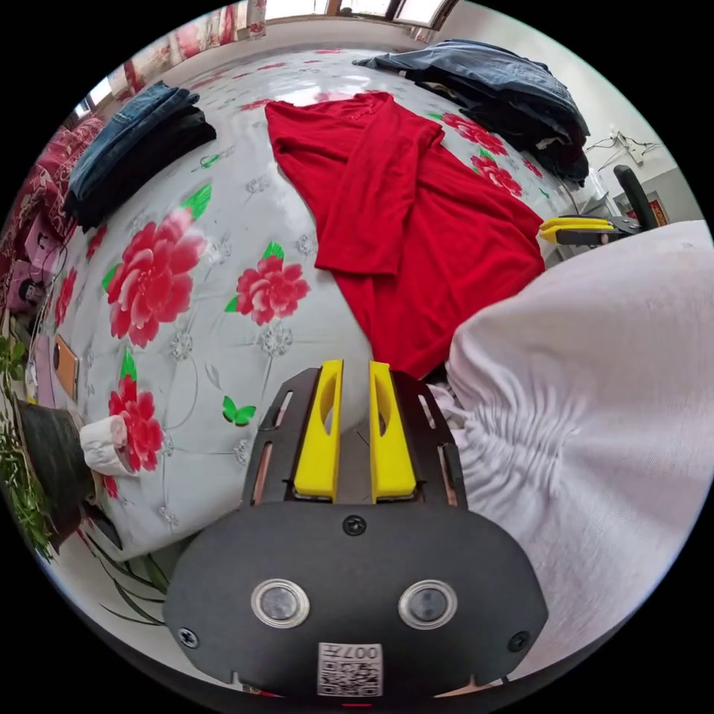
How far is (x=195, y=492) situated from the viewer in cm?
17.6

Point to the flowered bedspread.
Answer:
(186,312)

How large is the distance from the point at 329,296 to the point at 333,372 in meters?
0.124

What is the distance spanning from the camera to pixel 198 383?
0.185 meters

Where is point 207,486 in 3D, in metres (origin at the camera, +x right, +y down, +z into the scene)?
(-0.177, 0.144, 0.179)

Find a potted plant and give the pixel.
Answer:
(30, 476)

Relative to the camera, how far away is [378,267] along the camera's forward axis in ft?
0.693

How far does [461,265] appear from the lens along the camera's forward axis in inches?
8.79

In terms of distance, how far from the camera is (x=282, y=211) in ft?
0.684

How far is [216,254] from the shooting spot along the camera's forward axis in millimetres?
195

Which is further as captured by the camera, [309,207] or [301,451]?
[309,207]

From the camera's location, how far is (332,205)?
0.210 meters

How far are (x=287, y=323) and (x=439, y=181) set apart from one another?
11.89 inches

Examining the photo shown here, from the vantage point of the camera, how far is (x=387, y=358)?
0.205 meters

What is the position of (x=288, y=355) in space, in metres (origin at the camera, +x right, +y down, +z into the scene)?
(-0.068, -0.007, 0.196)

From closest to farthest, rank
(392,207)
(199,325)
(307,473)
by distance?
(307,473) < (199,325) < (392,207)

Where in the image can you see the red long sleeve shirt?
(416,245)

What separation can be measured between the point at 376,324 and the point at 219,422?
192 mm

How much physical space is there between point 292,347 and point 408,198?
0.806ft
